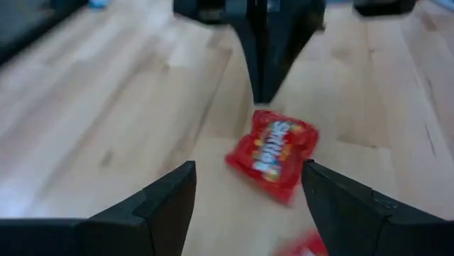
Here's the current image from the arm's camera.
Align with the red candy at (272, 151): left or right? I'm going with right.
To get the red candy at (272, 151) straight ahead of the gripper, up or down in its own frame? Move the gripper down.
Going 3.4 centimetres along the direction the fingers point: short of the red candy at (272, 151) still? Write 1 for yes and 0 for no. 1
